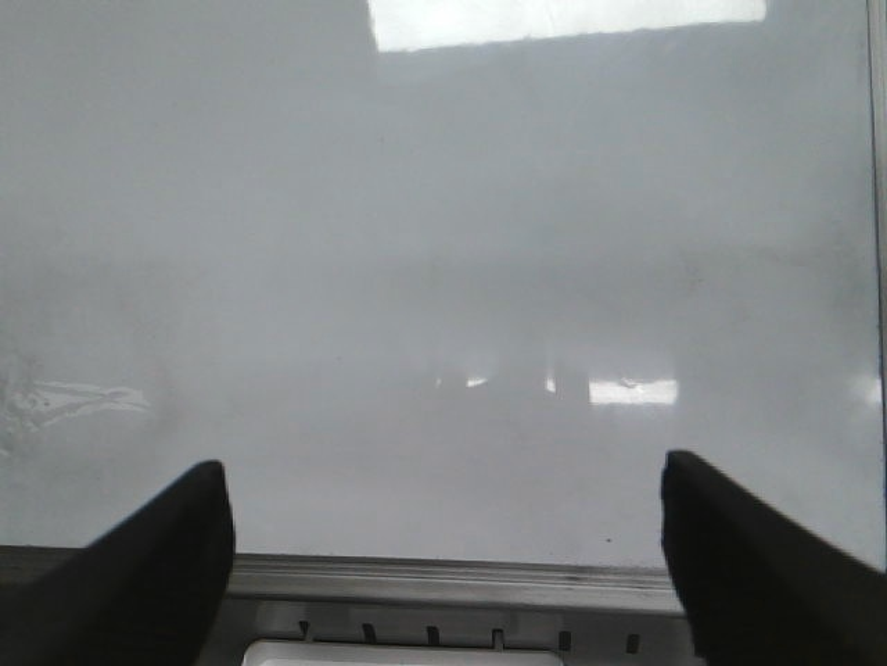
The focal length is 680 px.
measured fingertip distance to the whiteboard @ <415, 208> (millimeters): 214
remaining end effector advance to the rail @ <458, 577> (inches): 5.8
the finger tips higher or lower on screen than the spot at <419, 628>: higher
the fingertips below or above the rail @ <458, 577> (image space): above
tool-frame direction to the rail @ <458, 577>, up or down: down
